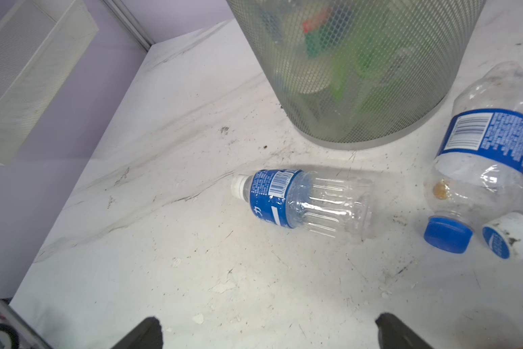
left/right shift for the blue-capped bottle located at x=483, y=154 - right by 175 mm
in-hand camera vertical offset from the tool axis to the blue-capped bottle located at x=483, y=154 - up by 33 mm
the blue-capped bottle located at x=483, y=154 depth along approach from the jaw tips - 113 mm
